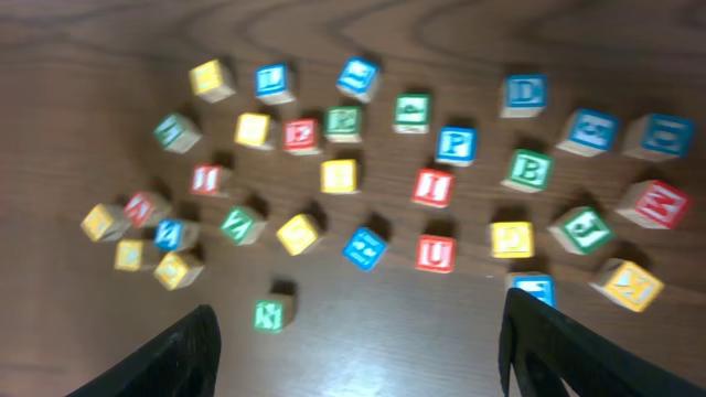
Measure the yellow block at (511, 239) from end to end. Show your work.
Physical size ≈ 3.3 cm
Endpoints: (492, 239), (532, 239)
Apparent size = 532 - 492 = 40 px
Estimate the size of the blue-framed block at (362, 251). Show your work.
Physical size ≈ 3.3 cm
Endpoints: (354, 263), (375, 235)
Apparent size = √((375 - 354)² + (263 - 235)²) = 35 px
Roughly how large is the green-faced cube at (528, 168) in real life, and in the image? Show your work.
Physical size ≈ 3.5 cm
Endpoints: (522, 191), (534, 152)
Apparent size = √((534 - 522)² + (191 - 152)²) = 41 px
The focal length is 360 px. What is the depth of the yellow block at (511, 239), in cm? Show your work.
Depth = focal length · physical size / apparent size = 360 · 3.3 / 40 = 29.7 cm
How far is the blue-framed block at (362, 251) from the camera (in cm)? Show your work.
Depth = focal length · physical size / apparent size = 360 · 3.3 / 35 = 33.9 cm
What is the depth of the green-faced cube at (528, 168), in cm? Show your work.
Depth = focal length · physical size / apparent size = 360 · 3.5 / 41 = 30.7 cm
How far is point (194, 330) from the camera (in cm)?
8.2
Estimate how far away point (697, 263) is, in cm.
30.2
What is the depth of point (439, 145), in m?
0.328
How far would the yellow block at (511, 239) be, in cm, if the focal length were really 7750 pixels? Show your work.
Depth = focal length · physical size / apparent size = 7750 · 3.3 / 40 = 639.4 cm
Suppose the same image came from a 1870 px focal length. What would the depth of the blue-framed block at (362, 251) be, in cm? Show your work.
Depth = focal length · physical size / apparent size = 1870 · 3.3 / 35 = 176.3 cm
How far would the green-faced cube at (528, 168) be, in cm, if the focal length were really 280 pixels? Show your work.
Depth = focal length · physical size / apparent size = 280 · 3.5 / 41 = 23.9 cm
